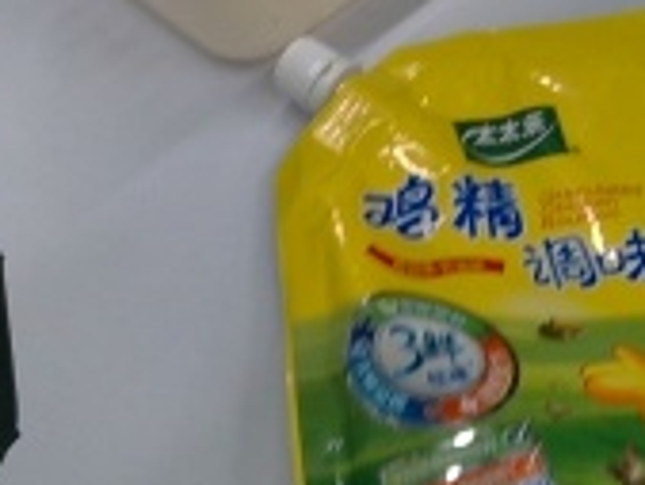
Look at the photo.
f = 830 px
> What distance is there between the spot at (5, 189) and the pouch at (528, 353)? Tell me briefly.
~169 mm
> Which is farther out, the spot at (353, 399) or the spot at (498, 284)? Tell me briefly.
The spot at (498, 284) is further.
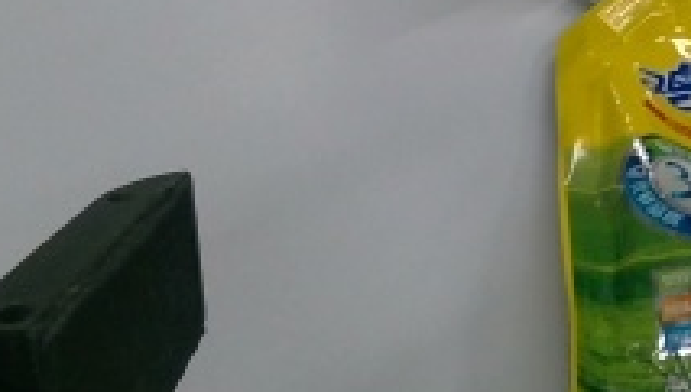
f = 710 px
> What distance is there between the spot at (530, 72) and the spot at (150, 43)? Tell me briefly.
~131 mm
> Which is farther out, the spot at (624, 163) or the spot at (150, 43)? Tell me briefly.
The spot at (150, 43) is further.
